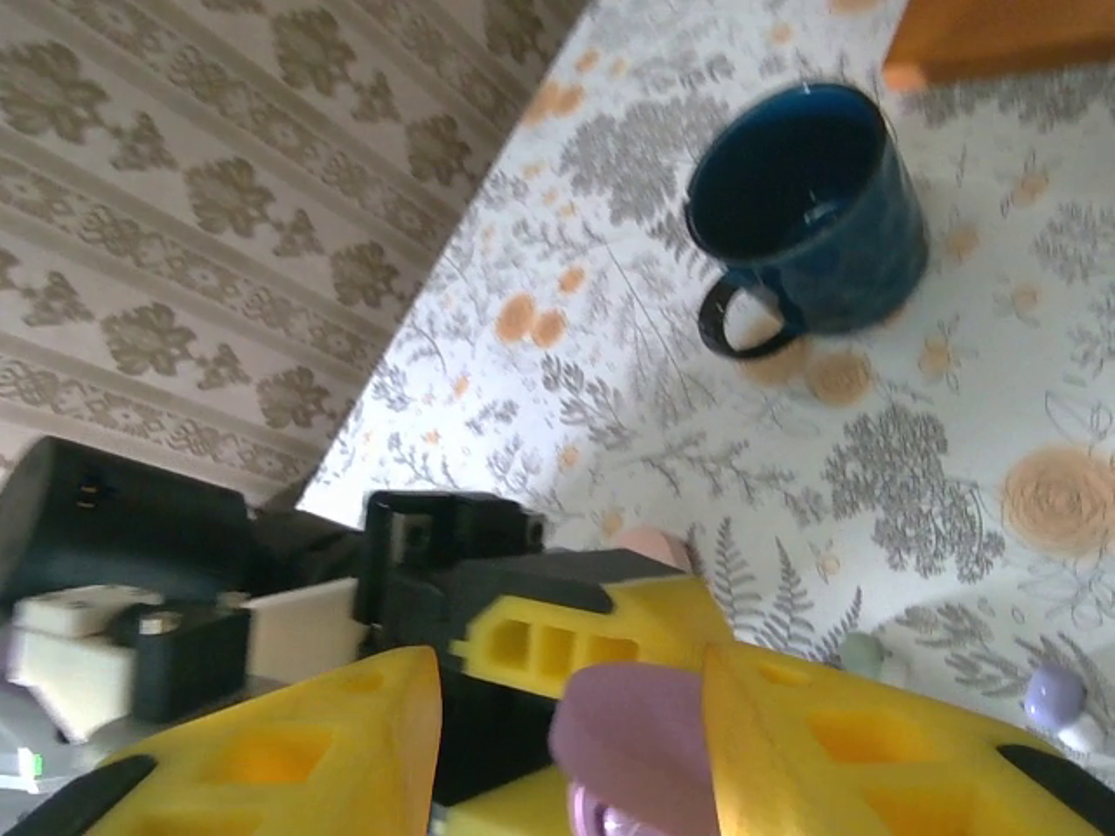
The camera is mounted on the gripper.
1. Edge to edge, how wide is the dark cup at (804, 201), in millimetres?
91 millimetres
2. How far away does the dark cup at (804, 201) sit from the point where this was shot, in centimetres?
34.9 centimetres
